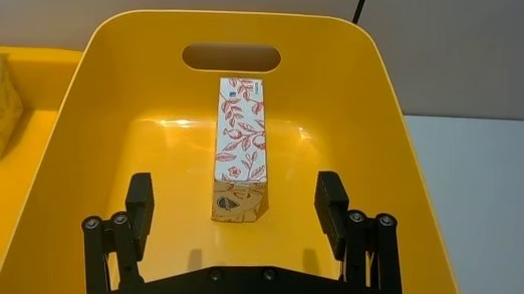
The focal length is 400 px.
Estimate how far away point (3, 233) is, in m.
0.305
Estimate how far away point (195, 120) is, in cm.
37.5
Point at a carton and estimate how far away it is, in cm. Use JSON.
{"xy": [240, 150], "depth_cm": 28.0}
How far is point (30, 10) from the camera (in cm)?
32.1
